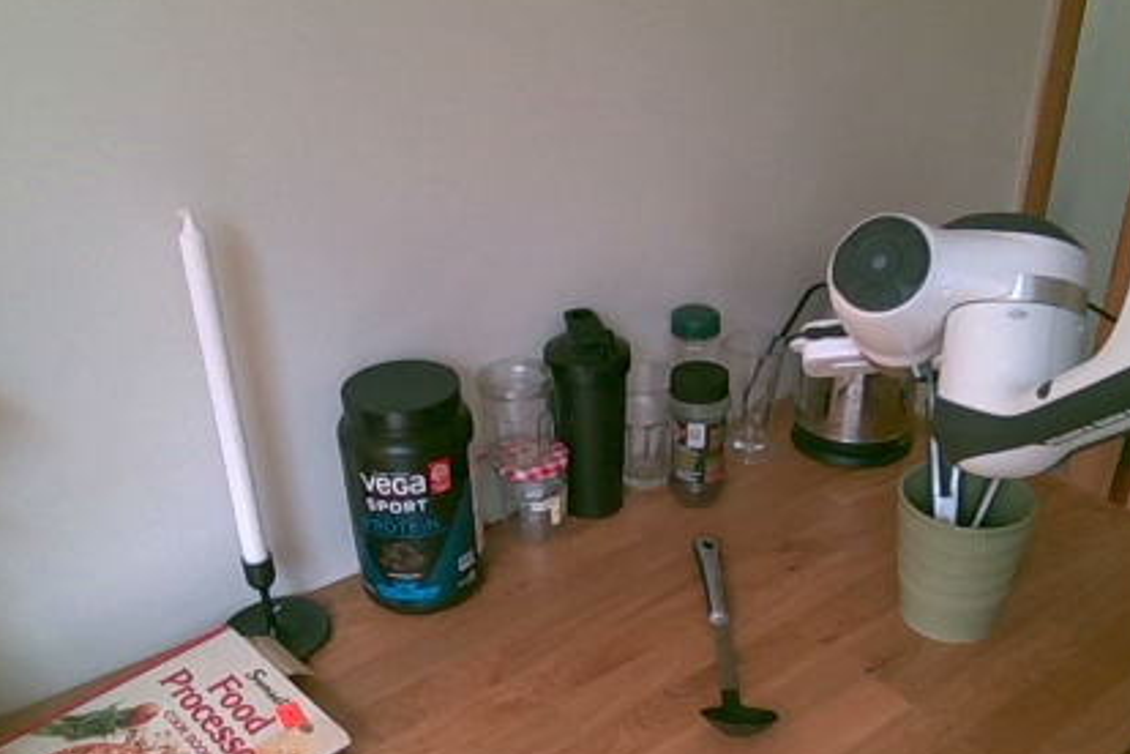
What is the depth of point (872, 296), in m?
0.741
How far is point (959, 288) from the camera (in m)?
0.734
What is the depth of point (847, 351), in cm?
92.1
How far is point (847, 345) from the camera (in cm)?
92.2
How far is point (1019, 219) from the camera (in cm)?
75.2
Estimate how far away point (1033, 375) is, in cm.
72.6
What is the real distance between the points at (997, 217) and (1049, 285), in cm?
6.6
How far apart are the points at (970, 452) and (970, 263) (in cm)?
12.7
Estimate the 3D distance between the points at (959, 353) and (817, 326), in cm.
19.5
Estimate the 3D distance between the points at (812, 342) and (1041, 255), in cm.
23.4
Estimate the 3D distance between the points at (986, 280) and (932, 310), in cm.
4.0
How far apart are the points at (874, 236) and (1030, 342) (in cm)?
12.6
